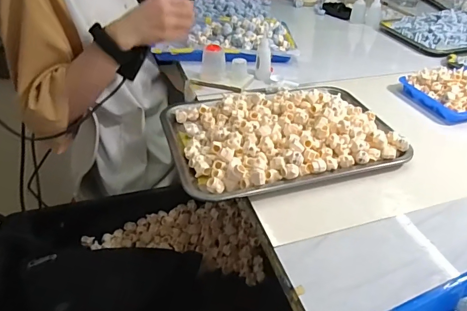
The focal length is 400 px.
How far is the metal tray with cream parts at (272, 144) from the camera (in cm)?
62.4
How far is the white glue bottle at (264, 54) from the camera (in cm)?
79.9
